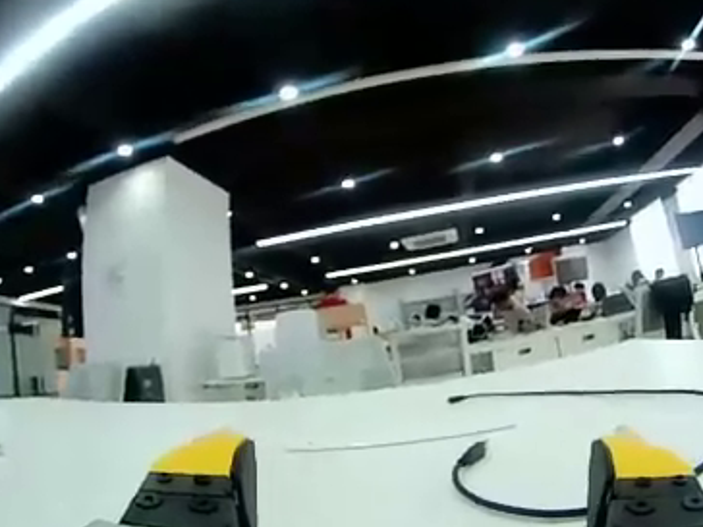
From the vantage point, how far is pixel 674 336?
175.3 centimetres

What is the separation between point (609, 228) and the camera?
5.155 meters

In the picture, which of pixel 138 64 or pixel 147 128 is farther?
pixel 147 128

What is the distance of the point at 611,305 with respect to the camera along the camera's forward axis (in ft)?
9.225

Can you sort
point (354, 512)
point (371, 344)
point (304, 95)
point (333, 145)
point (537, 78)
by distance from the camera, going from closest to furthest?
1. point (354, 512)
2. point (371, 344)
3. point (304, 95)
4. point (537, 78)
5. point (333, 145)

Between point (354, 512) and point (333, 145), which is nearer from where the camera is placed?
point (354, 512)

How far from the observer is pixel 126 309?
2873 mm

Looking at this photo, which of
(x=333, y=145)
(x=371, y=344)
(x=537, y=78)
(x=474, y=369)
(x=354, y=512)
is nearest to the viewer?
(x=354, y=512)

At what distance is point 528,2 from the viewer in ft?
7.364

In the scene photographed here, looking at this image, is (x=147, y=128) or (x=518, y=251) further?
(x=518, y=251)

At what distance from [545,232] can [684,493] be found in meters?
5.841

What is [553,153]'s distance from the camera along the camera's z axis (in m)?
4.511

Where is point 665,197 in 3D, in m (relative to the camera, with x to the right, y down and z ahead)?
(4.861, -1.004, 4.964)

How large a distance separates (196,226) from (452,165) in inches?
118.89

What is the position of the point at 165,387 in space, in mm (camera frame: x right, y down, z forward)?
(-1409, 911, 2728)

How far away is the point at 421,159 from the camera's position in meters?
4.504

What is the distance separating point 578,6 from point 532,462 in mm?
3159

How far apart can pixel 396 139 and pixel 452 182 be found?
4.438ft

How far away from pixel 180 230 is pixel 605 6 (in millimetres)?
3762

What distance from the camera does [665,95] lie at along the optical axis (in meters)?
3.190

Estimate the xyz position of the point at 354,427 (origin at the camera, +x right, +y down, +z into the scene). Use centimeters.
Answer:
(-0.2, 26.6, 62.8)

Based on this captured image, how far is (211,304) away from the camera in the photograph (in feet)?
11.209

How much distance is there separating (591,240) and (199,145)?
5.341 m
